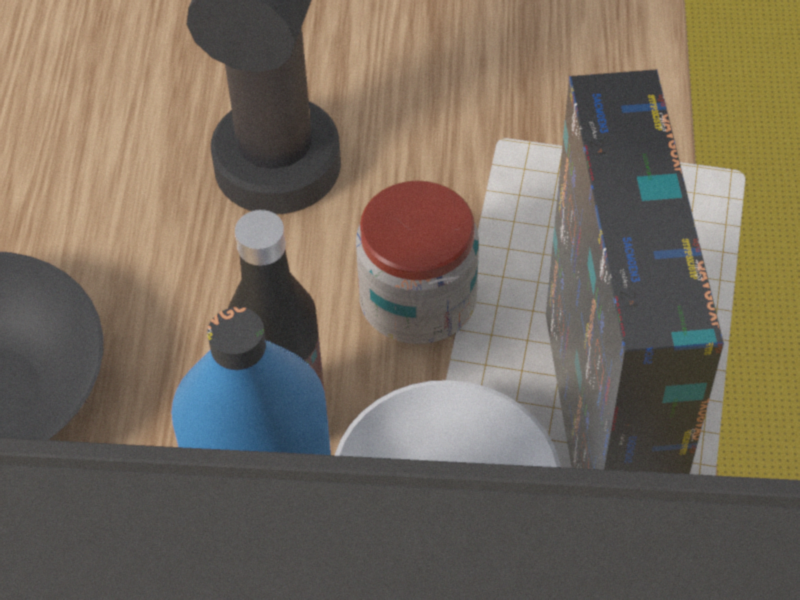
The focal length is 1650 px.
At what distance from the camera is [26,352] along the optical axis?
1238mm

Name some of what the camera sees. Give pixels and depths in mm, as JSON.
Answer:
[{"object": "jar", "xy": [417, 262], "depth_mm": 1167}]

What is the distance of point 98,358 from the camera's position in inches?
46.29

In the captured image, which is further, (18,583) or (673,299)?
(673,299)

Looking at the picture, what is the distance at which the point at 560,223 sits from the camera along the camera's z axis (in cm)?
113.1

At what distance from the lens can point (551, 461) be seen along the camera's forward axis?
3.730 feet

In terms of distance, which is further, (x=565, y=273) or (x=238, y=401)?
(x=565, y=273)

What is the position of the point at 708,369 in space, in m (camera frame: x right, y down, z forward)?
(0.176, 0.040, 0.941)

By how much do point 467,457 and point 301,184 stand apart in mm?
263

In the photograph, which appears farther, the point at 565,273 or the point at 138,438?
the point at 138,438

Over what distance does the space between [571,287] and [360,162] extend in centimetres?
30.1

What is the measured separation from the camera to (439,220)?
46.79 inches

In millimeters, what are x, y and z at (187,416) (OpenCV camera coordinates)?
(-118, 65, 919)

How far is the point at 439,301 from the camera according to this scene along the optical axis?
3.918ft

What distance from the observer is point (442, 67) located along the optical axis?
1404 mm

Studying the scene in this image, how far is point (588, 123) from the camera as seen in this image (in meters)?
1.01

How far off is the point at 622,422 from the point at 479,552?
0.30 meters

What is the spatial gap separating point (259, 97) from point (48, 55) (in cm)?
28.0
